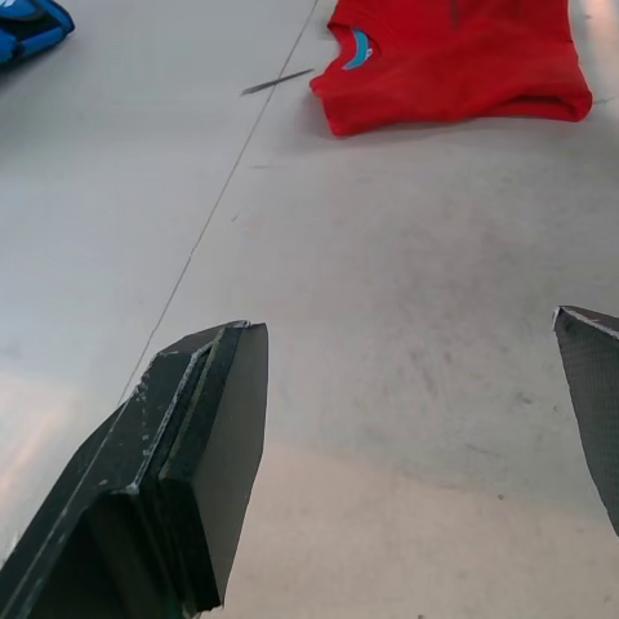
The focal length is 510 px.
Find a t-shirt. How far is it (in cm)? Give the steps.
Position in the image: (454, 65)
Edge pixels: (325, 69), (575, 52)
Size in the image = sqrt((575 - 325)^2 + (69 - 52)^2) = 251 px
Physical size ≈ 22.0 cm
Distance = focal length * physical size / size in the image = 510 * 22.0 / 251 = 44.7 cm
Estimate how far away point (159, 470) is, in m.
0.059
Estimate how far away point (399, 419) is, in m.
0.250
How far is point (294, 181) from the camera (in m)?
0.376
